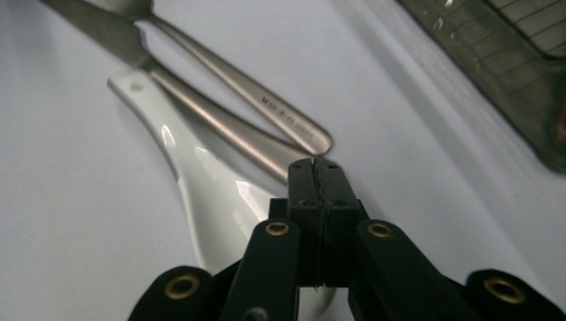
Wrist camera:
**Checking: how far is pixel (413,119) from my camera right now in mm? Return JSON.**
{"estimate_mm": 128}

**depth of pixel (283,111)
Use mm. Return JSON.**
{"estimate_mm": 134}

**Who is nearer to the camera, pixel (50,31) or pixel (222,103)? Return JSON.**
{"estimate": "pixel (222,103)"}

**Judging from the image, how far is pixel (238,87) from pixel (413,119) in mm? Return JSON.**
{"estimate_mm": 82}

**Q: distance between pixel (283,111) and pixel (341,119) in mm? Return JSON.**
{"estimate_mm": 26}

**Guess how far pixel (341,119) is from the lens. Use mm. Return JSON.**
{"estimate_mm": 131}

